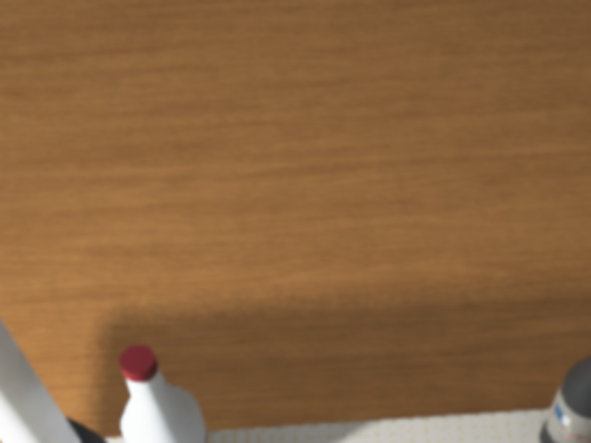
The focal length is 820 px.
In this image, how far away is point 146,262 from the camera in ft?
6.68

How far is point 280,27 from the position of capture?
2613 millimetres

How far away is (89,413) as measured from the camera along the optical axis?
5.805ft

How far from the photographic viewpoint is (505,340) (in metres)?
1.84
